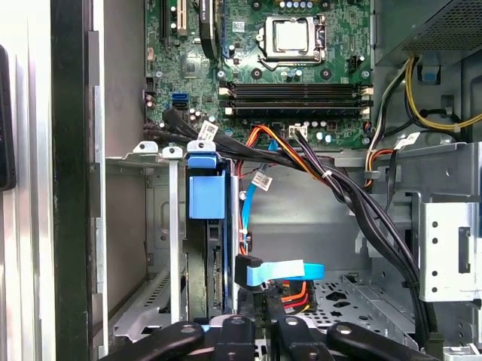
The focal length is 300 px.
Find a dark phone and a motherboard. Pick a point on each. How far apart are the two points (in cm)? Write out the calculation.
Dark phone: pixel (7, 158), depth ≈ 32.9 cm
Motherboard: pixel (239, 64), depth ≈ 32.1 cm
Offset across the image ≈ 27.8 cm
Depth offset = 32.9 − 32.1 = 0.8 cm
Distance = √(offset across the image² + depth offset²) = √(27.8² + 0.8²) = 27.8 cm
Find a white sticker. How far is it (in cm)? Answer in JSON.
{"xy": [208, 131], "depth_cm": 25.1}
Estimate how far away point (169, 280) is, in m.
0.289
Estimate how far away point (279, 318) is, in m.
0.117
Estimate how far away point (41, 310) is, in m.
0.343
